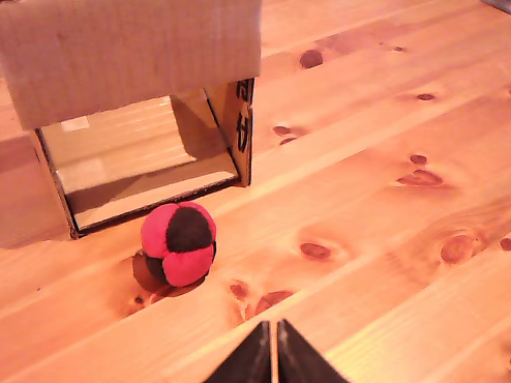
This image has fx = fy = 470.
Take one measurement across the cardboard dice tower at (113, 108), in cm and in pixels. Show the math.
Real size ~ 15.6 cm
Endpoints: (16, 108), (251, 108)
Size in pixels = 251 - 16 = 235 px
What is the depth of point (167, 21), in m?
0.270
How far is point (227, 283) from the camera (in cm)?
33.2
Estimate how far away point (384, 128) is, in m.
0.458
